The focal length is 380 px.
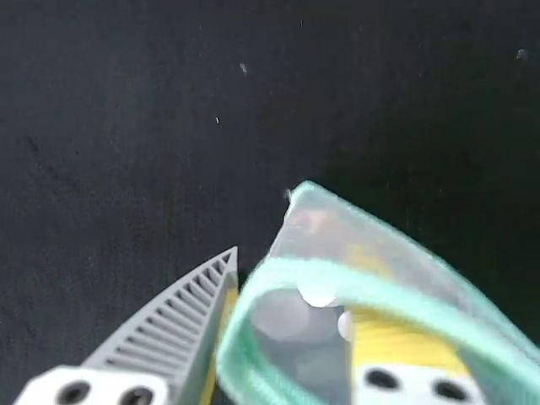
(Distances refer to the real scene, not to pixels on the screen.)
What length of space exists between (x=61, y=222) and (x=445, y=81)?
311 mm

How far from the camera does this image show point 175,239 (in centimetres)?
28.3

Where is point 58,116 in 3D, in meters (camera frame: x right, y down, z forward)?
(-0.151, -0.062, 0.289)

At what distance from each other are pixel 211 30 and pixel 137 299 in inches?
8.29

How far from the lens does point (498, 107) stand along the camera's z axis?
30.1cm

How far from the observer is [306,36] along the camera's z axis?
0.986ft

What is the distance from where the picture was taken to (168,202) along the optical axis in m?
0.29

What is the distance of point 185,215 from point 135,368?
0.685 feet

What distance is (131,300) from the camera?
0.915ft

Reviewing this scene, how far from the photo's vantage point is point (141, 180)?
287 millimetres

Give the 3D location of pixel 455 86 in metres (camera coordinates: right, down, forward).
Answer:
(0.152, -0.087, 0.301)

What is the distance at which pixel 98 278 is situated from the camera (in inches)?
11.00

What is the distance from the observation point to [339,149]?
0.29 metres

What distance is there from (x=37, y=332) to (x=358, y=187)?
0.26 metres
